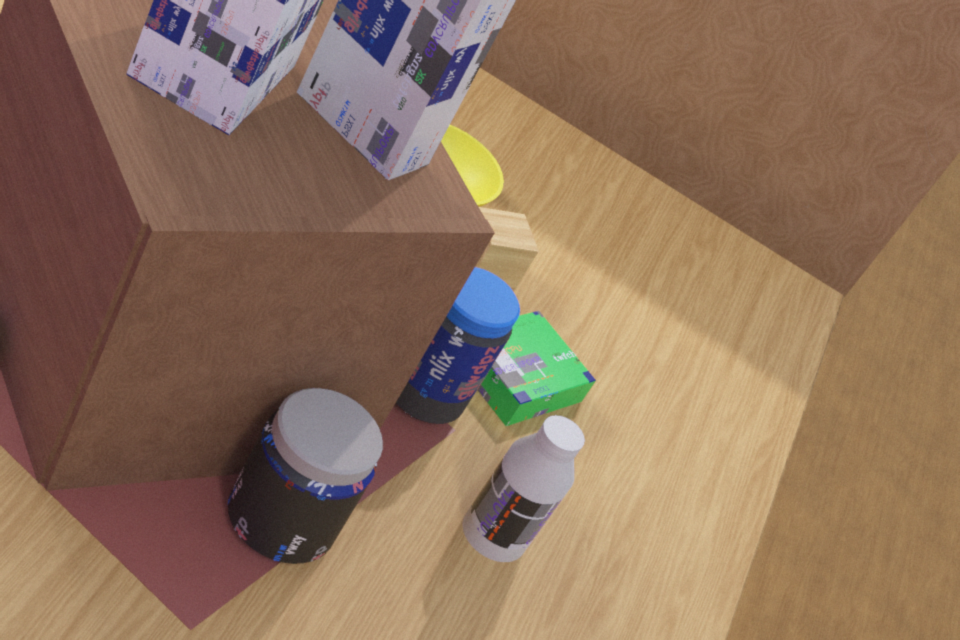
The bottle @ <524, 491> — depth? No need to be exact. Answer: About 1.12 m
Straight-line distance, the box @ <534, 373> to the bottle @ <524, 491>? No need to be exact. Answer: About 0.18 m
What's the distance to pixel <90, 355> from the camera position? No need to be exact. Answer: About 0.97 m
